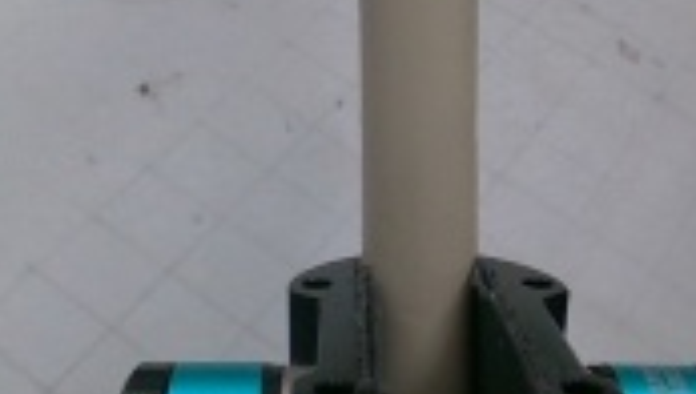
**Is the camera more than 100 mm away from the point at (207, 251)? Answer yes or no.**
Yes

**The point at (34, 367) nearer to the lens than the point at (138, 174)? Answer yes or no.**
Yes

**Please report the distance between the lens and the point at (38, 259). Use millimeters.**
201 mm

